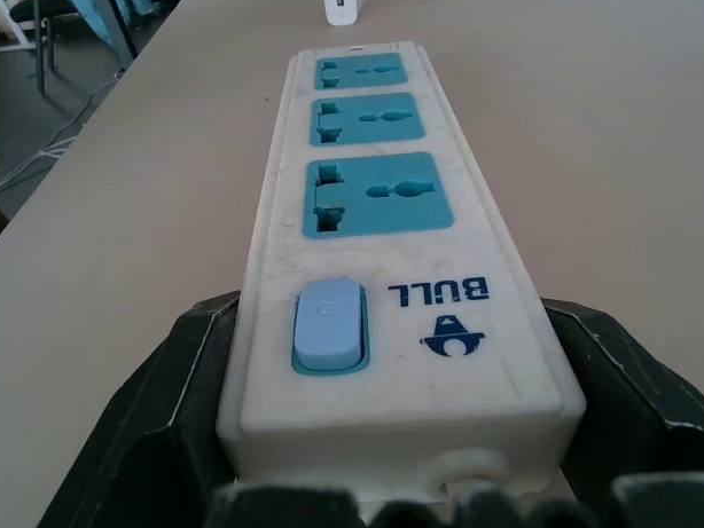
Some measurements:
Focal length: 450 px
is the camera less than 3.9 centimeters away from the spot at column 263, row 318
nope
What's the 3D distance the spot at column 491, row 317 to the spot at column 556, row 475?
2.9 centimeters
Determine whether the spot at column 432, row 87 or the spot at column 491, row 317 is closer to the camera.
the spot at column 491, row 317
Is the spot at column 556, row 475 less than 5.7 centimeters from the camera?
nope
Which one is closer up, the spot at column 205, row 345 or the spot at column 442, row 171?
the spot at column 205, row 345
